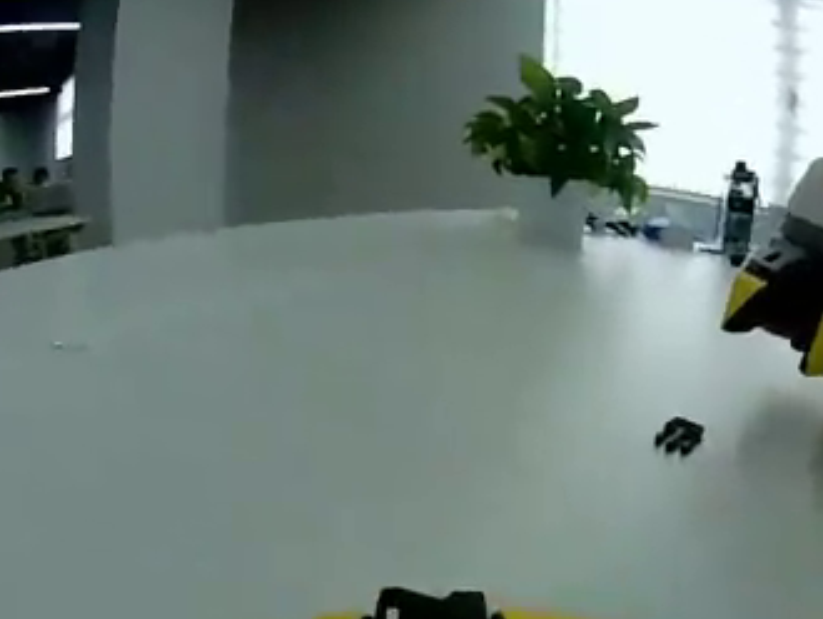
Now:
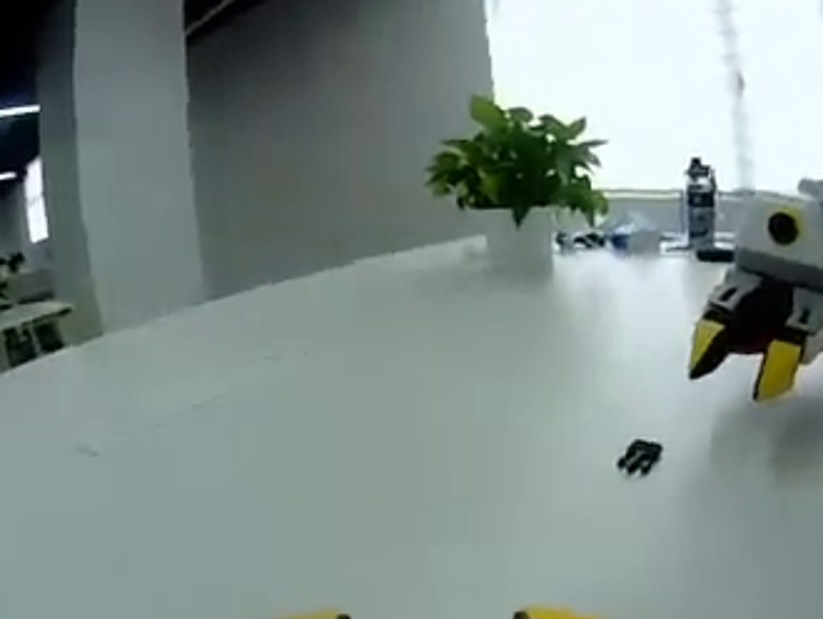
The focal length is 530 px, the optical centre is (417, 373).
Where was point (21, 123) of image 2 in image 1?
[60, 39]
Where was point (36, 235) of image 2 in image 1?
[61, 152]
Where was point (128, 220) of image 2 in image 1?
[156, 147]
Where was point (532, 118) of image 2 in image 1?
[581, 90]
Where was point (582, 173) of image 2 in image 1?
[626, 154]
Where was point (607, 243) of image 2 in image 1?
[639, 233]
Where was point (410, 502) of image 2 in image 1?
[403, 450]
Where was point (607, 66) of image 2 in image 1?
[661, 61]
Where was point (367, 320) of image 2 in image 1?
[383, 266]
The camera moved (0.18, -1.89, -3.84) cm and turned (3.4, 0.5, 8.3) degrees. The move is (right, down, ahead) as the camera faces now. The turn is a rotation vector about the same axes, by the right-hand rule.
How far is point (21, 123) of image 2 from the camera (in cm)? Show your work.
Match in image 1: (60, 39)
Lens distortion: too large to triangulate
Estimated depth ≈ 364.1 cm
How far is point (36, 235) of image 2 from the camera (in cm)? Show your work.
Match in image 1: (61, 152)
Lens distortion: too large to triangulate
Estimated depth ≈ 408.0 cm
